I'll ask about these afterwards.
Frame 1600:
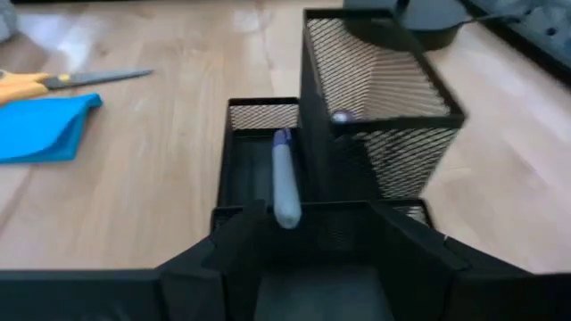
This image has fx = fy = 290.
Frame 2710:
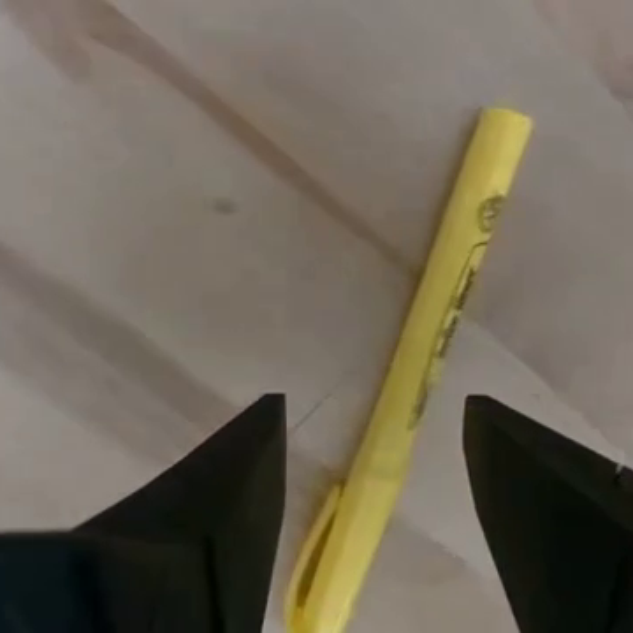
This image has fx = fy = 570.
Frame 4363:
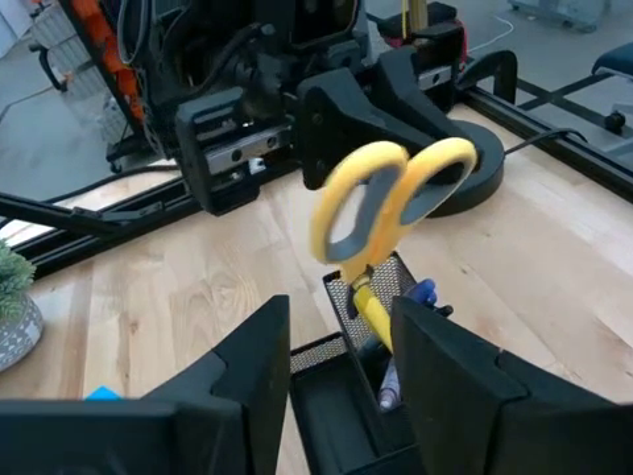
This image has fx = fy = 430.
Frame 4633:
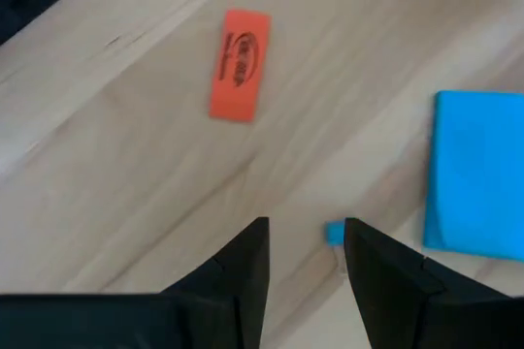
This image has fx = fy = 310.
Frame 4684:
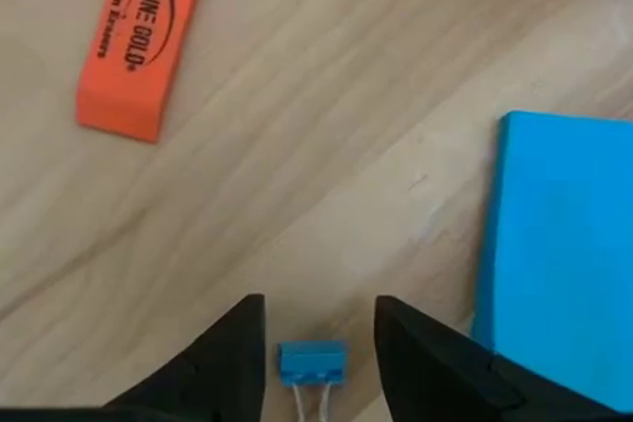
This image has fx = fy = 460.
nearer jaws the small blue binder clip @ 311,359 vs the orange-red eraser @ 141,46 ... the small blue binder clip
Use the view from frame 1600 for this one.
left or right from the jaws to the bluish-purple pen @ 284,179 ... left
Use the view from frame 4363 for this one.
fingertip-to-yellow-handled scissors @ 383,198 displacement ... right 2.4 cm; up 1.1 cm; forward 7.1 cm
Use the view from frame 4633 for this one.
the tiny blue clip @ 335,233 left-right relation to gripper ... right
